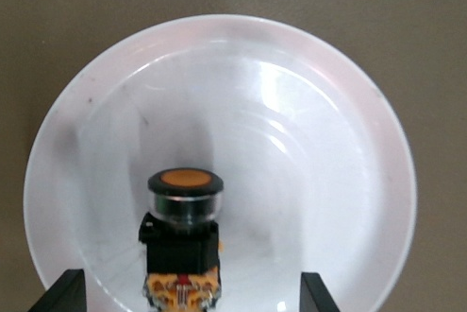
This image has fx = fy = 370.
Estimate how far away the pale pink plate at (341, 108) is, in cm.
17.3
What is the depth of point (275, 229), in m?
0.183
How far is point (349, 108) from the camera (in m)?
0.168
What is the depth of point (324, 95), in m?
0.168
